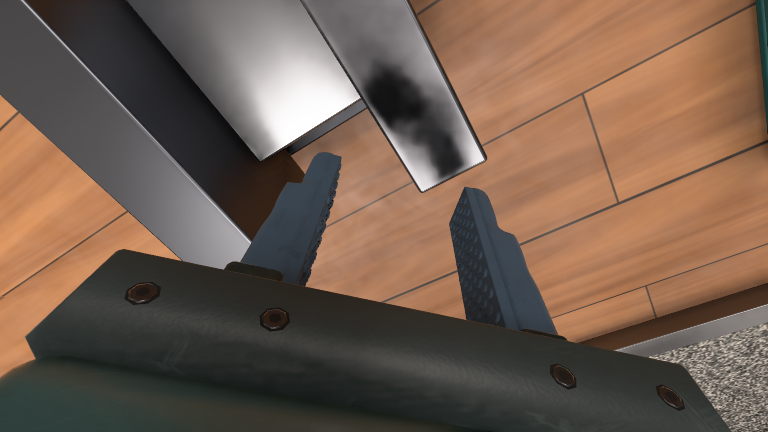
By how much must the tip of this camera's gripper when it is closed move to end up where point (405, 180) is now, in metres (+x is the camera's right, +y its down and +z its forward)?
(0.015, -0.024, 0.192)

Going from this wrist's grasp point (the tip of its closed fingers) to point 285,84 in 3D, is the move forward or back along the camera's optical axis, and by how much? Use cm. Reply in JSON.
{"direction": "forward", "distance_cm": 4.3}

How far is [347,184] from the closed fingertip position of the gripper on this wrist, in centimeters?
20.2

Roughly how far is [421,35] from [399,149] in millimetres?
46

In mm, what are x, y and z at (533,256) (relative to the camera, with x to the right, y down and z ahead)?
(159, 43, 383)

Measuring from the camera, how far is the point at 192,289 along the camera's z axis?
5.9 cm

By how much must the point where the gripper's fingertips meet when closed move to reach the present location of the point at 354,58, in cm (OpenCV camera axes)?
(-1.8, -5.2, -1.0)

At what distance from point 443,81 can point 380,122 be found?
3.1 cm

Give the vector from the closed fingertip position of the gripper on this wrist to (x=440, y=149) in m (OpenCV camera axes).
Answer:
(0.019, -0.019, 0.008)

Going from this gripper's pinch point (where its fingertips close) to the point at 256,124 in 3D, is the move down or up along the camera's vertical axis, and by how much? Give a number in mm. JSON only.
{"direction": "up", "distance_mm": 42}

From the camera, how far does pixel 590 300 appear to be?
0.411 meters

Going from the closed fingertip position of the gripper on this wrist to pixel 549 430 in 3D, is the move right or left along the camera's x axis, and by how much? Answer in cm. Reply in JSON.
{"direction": "right", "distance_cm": 1.9}

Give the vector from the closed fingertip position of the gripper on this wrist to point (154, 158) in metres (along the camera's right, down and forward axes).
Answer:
(-0.113, -0.016, 0.016)

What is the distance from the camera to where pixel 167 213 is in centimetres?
18.4

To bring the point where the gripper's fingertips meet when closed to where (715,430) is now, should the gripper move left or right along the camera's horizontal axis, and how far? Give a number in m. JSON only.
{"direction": "right", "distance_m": 0.050}

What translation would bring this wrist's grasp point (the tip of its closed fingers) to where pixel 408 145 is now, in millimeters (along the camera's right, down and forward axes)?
(5, -21, 7)

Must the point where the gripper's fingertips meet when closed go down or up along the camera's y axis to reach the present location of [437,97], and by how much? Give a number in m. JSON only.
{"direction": "up", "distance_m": 0.038}

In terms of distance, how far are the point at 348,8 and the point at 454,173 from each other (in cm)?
8.0

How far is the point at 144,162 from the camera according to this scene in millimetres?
170

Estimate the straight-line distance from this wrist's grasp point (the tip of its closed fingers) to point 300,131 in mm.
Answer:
87
